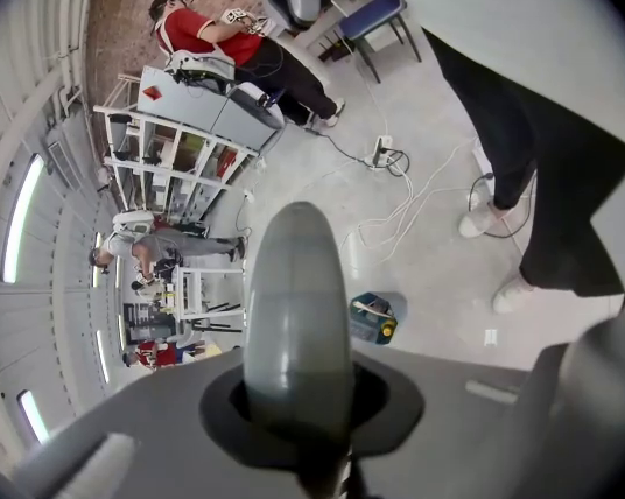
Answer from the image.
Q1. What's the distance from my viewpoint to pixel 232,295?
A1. 7.4ft

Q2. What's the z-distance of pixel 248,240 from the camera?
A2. 6.6ft

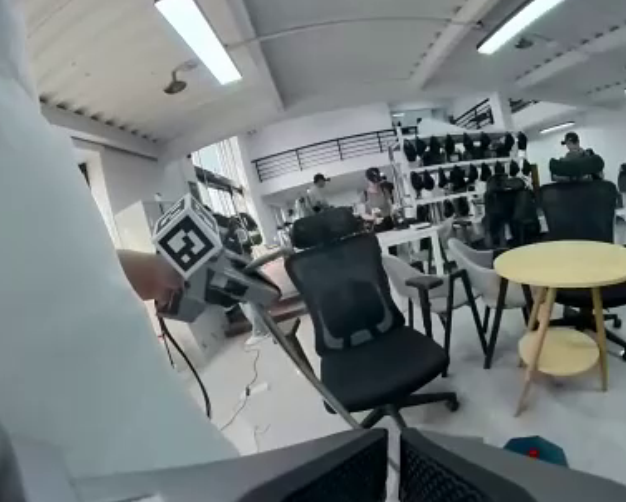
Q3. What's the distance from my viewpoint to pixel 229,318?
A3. 11.9ft

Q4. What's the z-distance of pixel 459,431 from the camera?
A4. 2.6ft

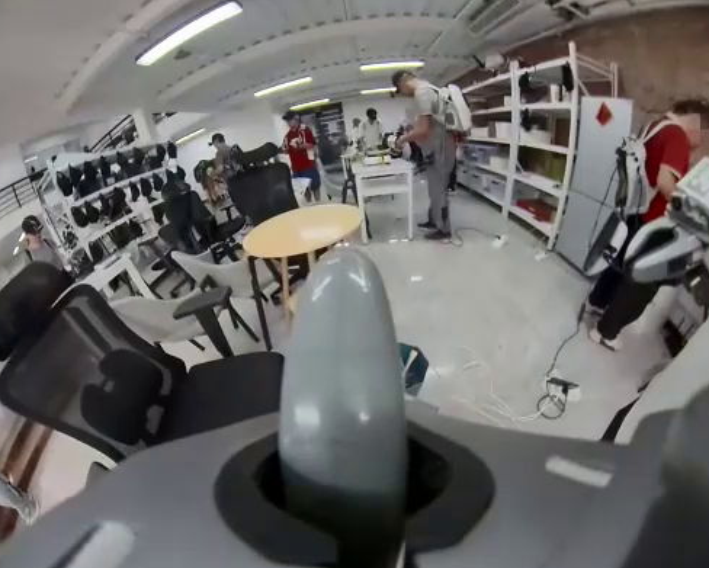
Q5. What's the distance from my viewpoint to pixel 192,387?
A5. 2.1ft

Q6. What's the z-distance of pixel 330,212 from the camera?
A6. 3.7ft

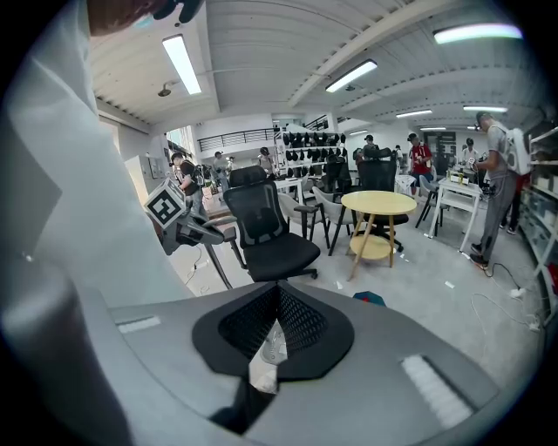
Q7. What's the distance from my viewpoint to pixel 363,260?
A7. 4.1ft

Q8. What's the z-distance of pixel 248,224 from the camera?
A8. 3.8ft

